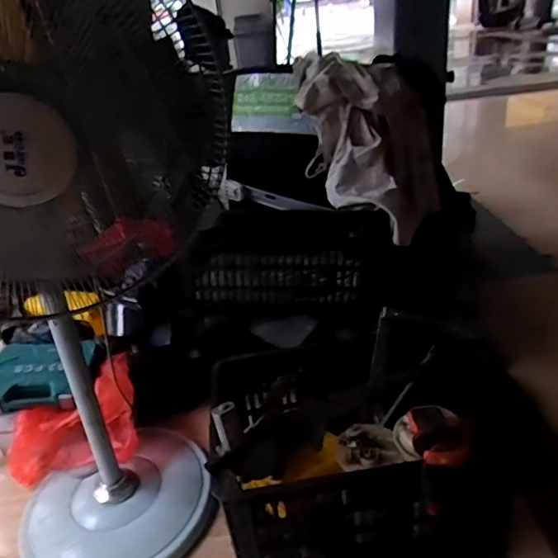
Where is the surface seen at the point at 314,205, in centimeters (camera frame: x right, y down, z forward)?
(8.4, -17.7, 122.2)

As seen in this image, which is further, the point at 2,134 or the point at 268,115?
the point at 268,115

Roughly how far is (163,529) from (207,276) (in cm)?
54.4

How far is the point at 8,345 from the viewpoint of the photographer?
133.7 centimetres

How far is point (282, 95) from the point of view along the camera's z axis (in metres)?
1.198

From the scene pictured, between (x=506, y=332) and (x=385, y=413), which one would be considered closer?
(x=385, y=413)

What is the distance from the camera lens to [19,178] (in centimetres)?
53.8

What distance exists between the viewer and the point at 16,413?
46.17 inches

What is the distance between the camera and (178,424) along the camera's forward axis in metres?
1.280

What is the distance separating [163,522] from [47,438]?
0.342 meters

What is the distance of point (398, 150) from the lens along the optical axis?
4.157 feet

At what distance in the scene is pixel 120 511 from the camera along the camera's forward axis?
1.041 metres

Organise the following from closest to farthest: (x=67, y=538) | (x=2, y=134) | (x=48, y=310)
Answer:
(x=2, y=134) → (x=48, y=310) → (x=67, y=538)

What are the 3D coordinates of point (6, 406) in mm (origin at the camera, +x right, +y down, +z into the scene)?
(-634, 296, 1184)

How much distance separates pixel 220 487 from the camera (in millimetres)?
784

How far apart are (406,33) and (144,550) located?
146.8cm

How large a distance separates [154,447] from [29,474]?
283 mm

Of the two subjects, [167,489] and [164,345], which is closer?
[167,489]

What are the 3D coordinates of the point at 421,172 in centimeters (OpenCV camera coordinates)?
(37.0, -27.5, 132.3)

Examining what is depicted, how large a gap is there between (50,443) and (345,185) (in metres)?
0.888

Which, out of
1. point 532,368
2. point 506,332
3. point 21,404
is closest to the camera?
point 21,404

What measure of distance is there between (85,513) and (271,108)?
0.983 metres

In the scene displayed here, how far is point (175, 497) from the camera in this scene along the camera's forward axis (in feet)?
3.443
